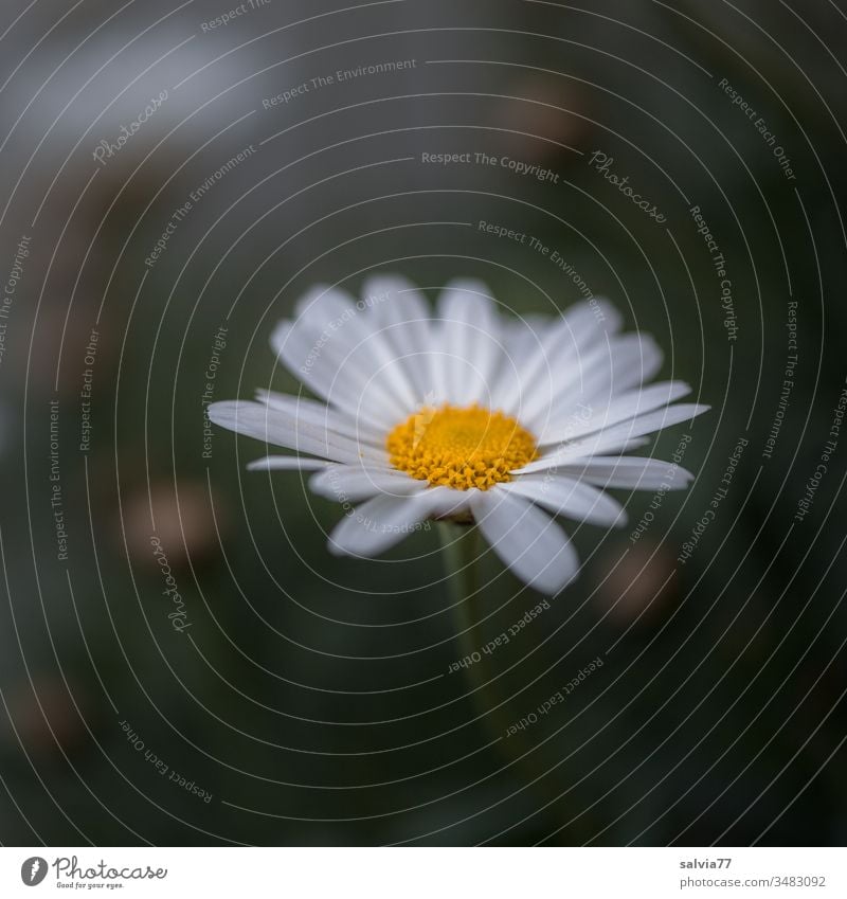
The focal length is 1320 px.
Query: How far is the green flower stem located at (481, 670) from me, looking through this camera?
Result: about 11.0 centimeters
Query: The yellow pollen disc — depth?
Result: about 10.5 centimeters
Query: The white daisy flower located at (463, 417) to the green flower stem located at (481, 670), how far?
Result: about 2.1 centimeters
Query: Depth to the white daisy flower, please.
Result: about 10.8 centimeters
